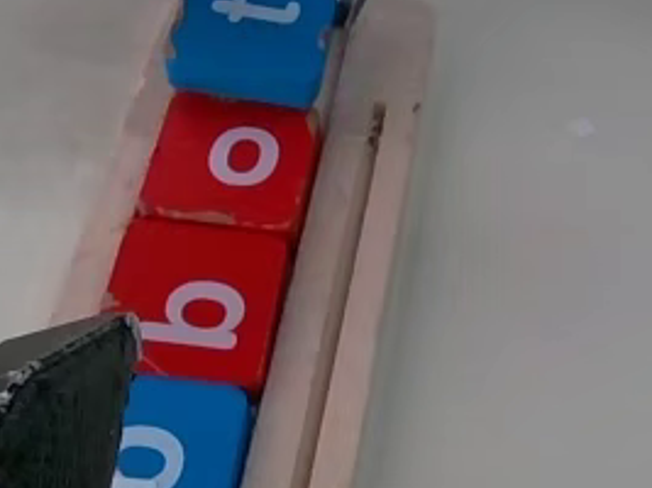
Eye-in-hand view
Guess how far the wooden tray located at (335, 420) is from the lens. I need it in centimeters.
16.9 centimeters.
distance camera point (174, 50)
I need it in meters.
0.191 meters.
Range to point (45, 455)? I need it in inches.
3.1 inches.
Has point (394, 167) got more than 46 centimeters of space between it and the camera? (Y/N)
N.
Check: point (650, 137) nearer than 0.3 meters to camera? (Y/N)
Y.
